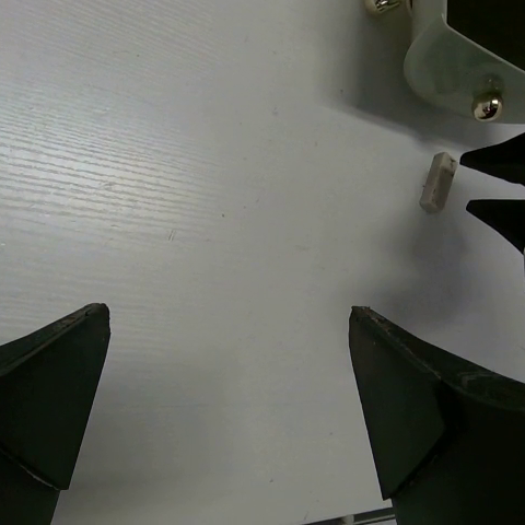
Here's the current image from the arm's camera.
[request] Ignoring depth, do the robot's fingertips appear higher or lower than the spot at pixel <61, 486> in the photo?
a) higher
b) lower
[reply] a) higher
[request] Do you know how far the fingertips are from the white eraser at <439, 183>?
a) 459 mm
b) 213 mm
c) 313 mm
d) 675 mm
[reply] c) 313 mm
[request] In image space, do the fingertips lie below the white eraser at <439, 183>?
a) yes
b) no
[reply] a) yes
